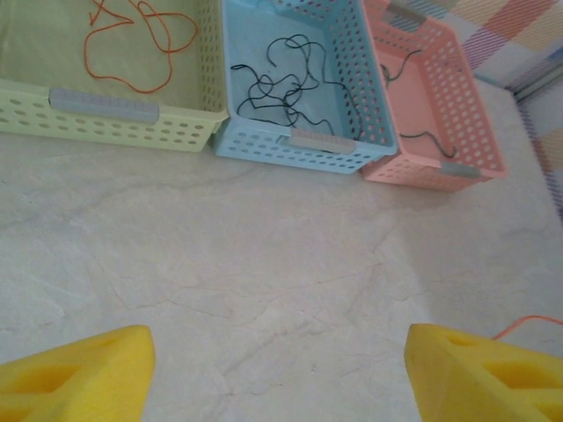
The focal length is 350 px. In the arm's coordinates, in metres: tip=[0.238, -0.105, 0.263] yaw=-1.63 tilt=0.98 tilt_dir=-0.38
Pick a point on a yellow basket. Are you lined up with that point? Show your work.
Yellow basket: pixel (49, 96)
Where the gripper would land if lowered vertically: (151, 368)
Gap right in the image: about -0.112 m
Gap up in the image: about 0.182 m
Image right, in the arm's axes = (cos(yaw), sin(yaw)) = (cos(-1.63), sin(-1.63)) = (-0.059, -0.998)
Image up, in the arm's axes = (-sin(yaw), cos(yaw)) = (0.998, -0.059)
Move = gap right * image right + gap up * image up = -0.112 * (-0.059, -0.998) + 0.182 * (0.998, -0.059) = (0.188, 0.101) m
Goal = tip + move = (0.238, -0.105) + (0.188, 0.101) = (0.426, -0.004) m
Distance to move = sqrt(0.188^2 + 0.101^2) = 0.213 m
Lined up (within 0.02 m)? 0.213 >= 0.02, so no
